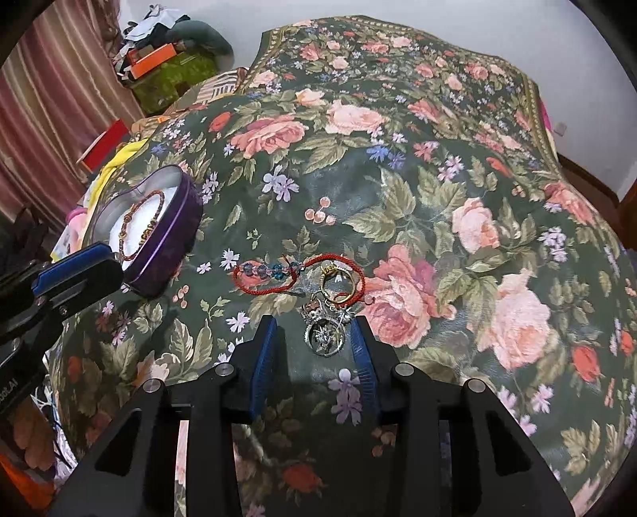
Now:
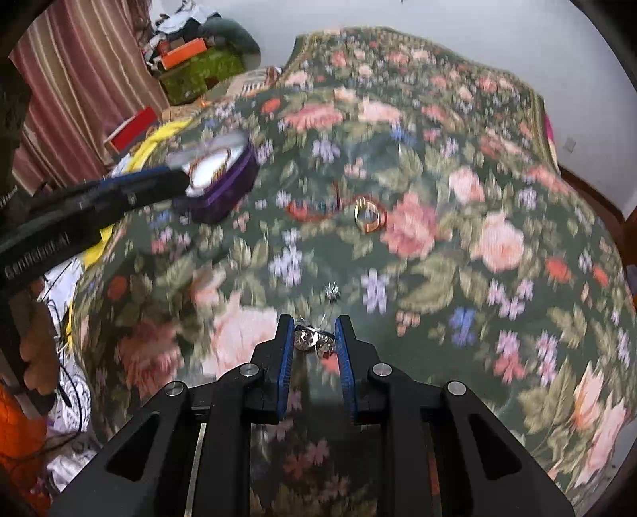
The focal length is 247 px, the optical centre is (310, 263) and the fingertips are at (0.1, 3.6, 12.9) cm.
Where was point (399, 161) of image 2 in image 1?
[382, 195]
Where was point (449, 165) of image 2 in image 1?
[451, 195]
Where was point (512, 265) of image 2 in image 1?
[532, 357]
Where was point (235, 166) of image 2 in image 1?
[168, 216]
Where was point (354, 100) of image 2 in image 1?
[321, 105]
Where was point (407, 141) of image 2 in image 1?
[392, 163]
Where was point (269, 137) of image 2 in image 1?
[213, 168]
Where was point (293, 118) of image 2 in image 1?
[241, 138]
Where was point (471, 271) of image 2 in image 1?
[476, 370]
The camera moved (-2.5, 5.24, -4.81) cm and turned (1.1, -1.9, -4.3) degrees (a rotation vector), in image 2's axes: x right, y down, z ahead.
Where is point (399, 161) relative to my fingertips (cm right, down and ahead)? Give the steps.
Same point in image 1: (382, 195)
Lens distortion: too large to triangulate
Depth by eye ≈ 19.0 cm
Right of the camera ≈ 7.7 cm
Down from the camera ≈ -8.8 cm
From the fingertips = (right, down, depth) − fingertips = (7.7, -8.8, 19.0) − (0.1, 3.6, 12.9) = (7.6, -12.4, 6.1) cm
Would closing now pinch that exact spot? no
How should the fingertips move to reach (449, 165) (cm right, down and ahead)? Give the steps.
Same point in image 1: (451, 195)
Lens distortion: too large to triangulate
Depth by eye ≈ 17.9 cm
Right of the camera ≈ 12.2 cm
Down from the camera ≈ -8.6 cm
From the fingertips = (right, down, depth) − fingertips = (12.2, -8.6, 17.9) − (0.1, 3.6, 12.9) = (12.1, -12.2, 5.0) cm
Would closing now pinch that exact spot? no
